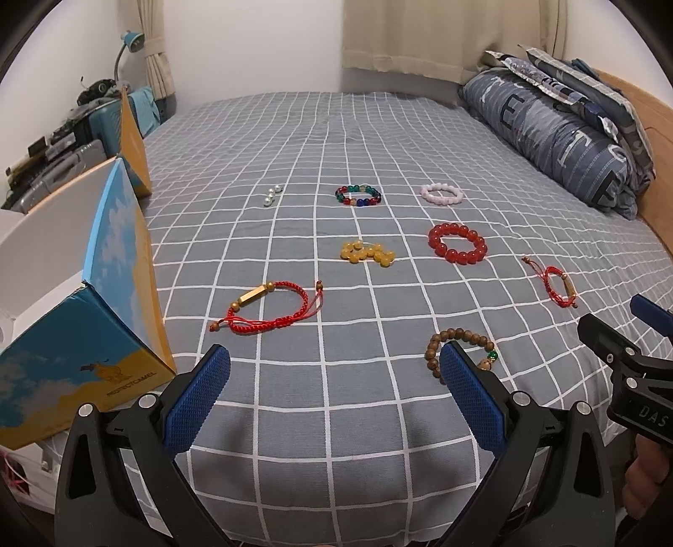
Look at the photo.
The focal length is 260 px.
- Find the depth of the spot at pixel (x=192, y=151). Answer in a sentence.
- From where the picture was taken, the spot at pixel (x=192, y=151) is about 23.5 inches away.
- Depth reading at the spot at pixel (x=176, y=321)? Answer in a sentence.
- The spot at pixel (x=176, y=321) sits 8.0 inches from the camera.
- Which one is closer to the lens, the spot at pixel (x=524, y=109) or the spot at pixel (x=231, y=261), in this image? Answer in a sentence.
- Between the spot at pixel (x=231, y=261) and the spot at pixel (x=524, y=109), the nearer to the camera turns out to be the spot at pixel (x=231, y=261).
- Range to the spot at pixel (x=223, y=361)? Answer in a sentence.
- The camera sees the spot at pixel (x=223, y=361) at a depth of 4.0 inches.
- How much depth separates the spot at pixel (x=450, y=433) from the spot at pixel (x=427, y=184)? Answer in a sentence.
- The spot at pixel (x=427, y=184) is farther from the camera than the spot at pixel (x=450, y=433) by 10.7 inches.
